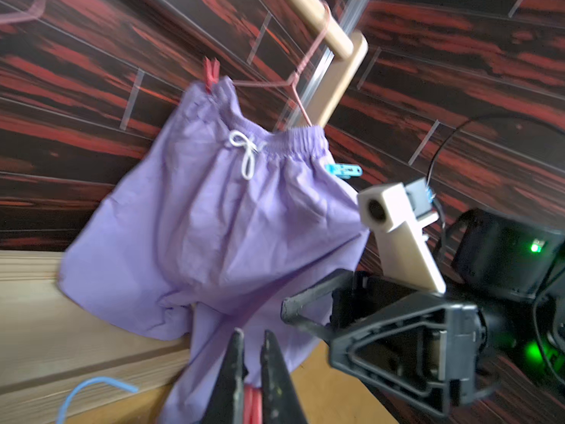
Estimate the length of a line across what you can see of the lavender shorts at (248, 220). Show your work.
Physical span ≈ 42.3 cm
Endpoints: (159, 338), (319, 128)
Span in pixels = √((319 - 159)² + (338 - 128)²) = 264 px
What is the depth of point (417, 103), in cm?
63.2
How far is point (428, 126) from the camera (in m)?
0.616
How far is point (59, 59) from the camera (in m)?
0.370
